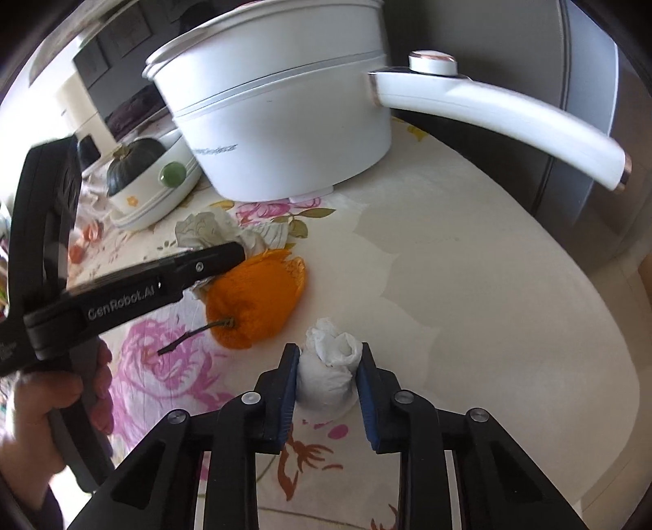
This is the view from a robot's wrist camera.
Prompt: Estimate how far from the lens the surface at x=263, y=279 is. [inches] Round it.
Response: Roughly 5 in

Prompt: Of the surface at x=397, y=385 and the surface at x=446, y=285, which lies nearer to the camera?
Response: The surface at x=397, y=385

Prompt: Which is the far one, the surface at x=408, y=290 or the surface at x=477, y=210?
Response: The surface at x=477, y=210

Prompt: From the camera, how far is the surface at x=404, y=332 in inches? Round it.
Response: Roughly 5 in

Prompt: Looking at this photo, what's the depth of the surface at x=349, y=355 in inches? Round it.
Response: Roughly 4 in

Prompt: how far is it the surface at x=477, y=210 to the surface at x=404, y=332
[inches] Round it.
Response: Roughly 5 in

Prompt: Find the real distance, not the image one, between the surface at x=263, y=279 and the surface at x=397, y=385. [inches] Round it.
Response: Roughly 4 in

